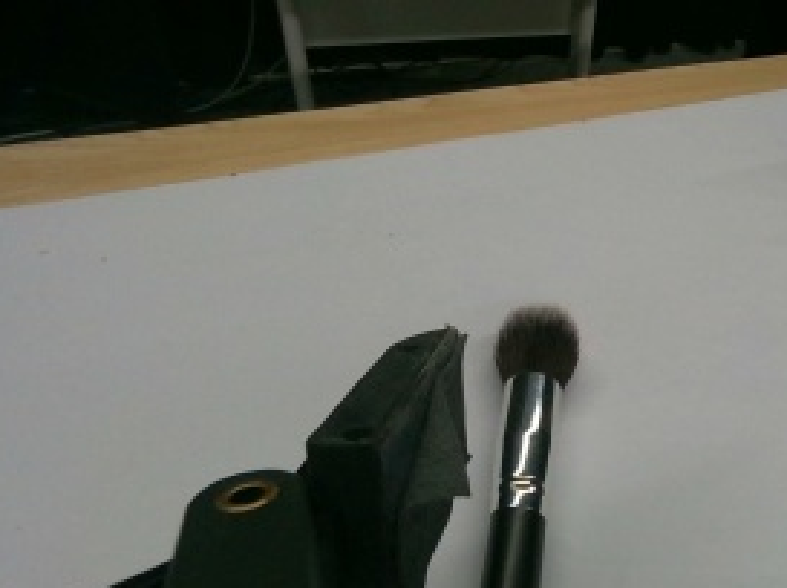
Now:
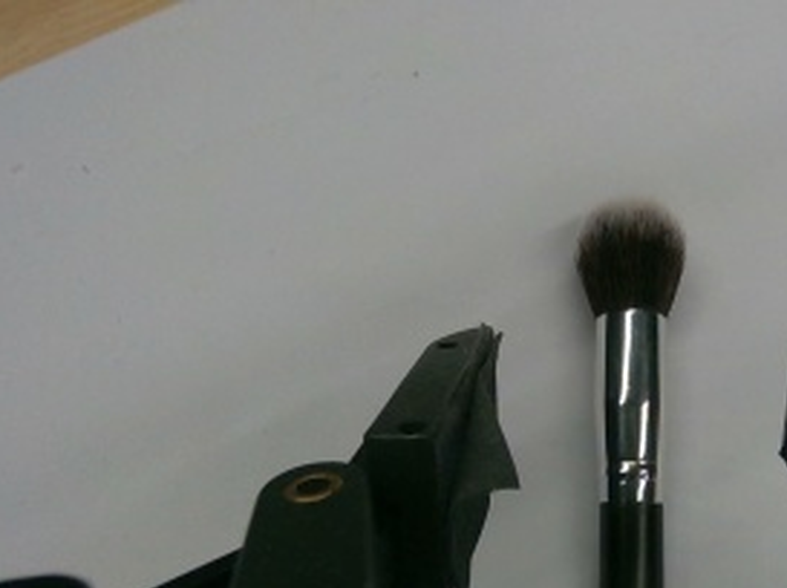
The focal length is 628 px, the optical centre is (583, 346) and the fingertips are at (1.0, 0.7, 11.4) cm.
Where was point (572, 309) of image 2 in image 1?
[487, 389]
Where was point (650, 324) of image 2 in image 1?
[548, 385]
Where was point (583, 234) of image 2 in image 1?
[502, 325]
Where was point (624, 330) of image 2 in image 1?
[527, 383]
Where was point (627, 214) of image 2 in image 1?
[536, 309]
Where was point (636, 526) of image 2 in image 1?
[520, 531]
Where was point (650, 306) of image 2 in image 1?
[549, 374]
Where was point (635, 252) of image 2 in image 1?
[539, 334]
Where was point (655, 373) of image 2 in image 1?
[548, 424]
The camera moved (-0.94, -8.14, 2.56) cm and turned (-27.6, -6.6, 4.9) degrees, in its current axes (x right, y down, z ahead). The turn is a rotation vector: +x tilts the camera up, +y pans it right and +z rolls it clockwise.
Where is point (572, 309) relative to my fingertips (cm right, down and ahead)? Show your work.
Same point in image 1: (487, 389)
Lens distortion: small
With the camera's turn undone = (487, 389) rotated by (27.6, 6.6, -4.9) degrees = (547, 78)
Disparity in y = 78 - 309 = -231 px
Pixels from centre = 78 - 346 = -268 px
Depth = (focal length * move down - pixels from centre * move ahead) / disparity = (628 * (-8.14) - (-268) * 2.56) / (-231) = (-5111.92 - (-686.08)) / (-231) = -4425.84 / (-231) = 19.2 cm
Right of the camera = (x - centre x) * depth / focal length = (572 - 583) * 19.2 / 628 = -0.3 cm
Down from the camera = (y - centre y) * depth / focal length = (309 - 346) * 19.2 / 628 = -1.1 cm
Offset = (right, down, depth) - fingertips = (-0.3, -1.1, 19.2) - (1.0, 0.7, 11.4) = (-1.3, -1.8, 7.8) cm
Between the fingers? no
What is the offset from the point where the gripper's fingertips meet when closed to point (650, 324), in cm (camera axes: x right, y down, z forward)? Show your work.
Same point in image 1: (548, 385)
Lens distortion: small
With the camera's turn undone = (548, 385) rotated by (27.6, 6.6, -4.9) degrees = (612, 66)
Disparity in y = 66 - 324 = -258 px
Pixels from centre = 66 - 346 = -280 px
Depth = (focal length * move down - pixels from centre * move ahead) / disparity = (628 * (-8.14) - (-280) * 2.56) / (-258) = (-5111.92 - (-716.8)) / (-258) = -4395.12 / (-258) = 17.0 cm
Right of the camera = (x - centre x) * depth / focal length = (650 - 583) * 17.0 / 628 = 1.8 cm
Down from the camera = (y - centre y) * depth / focal length = (324 - 346) * 17.0 / 628 = -0.6 cm
Offset = (right, down, depth) - fingertips = (1.8, -0.6, 17.0) - (1.0, 0.7, 11.4) = (0.8, -1.3, 5.6) cm
Between the fingers? no
